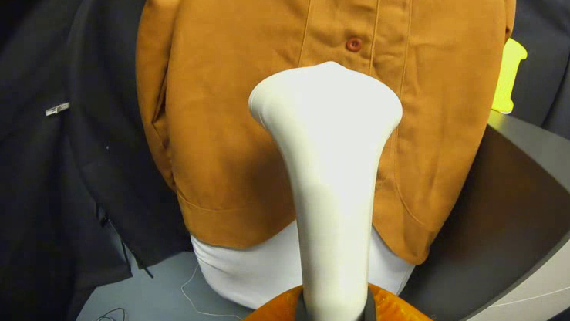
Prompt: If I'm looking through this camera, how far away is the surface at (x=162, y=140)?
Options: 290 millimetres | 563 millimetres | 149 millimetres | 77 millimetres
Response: 290 millimetres

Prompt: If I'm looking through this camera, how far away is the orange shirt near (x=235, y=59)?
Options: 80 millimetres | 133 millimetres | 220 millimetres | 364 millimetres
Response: 220 millimetres

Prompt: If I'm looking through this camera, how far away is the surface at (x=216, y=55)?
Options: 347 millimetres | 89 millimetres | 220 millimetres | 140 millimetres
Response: 220 millimetres

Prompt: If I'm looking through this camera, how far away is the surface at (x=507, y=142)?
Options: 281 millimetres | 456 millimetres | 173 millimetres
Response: 173 millimetres

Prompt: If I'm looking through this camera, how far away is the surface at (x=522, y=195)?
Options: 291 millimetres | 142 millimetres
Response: 142 millimetres

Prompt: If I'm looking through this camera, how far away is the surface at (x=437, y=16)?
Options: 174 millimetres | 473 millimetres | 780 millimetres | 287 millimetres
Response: 174 millimetres

